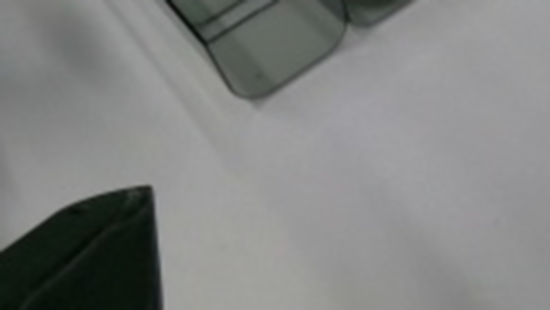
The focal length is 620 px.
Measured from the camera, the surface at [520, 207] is 22 cm away.
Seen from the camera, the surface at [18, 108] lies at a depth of 32 cm.
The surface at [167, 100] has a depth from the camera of 30 cm.
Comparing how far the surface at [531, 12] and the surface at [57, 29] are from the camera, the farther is the surface at [57, 29].
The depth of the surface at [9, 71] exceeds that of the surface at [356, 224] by 11 cm.
